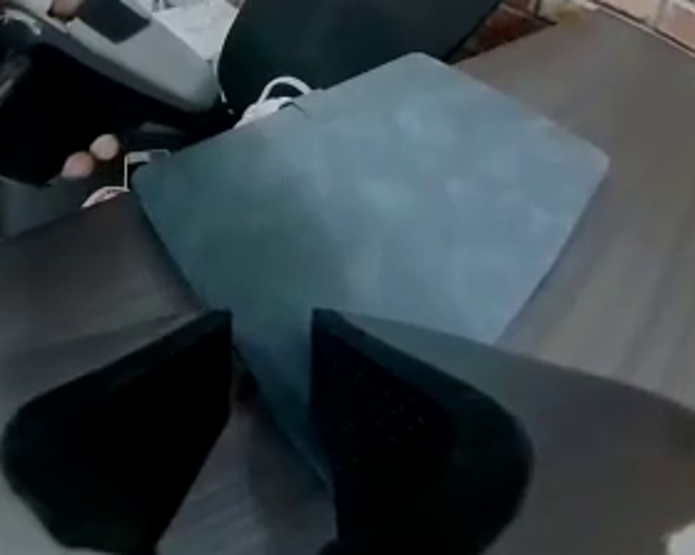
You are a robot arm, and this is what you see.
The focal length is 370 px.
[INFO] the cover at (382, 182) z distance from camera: 17.0 cm
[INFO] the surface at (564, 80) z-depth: 27.6 cm
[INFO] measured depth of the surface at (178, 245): 14.3 cm
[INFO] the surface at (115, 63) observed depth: 11.7 cm
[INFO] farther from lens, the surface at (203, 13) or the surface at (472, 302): the surface at (203, 13)
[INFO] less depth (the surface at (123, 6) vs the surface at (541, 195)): the surface at (123, 6)
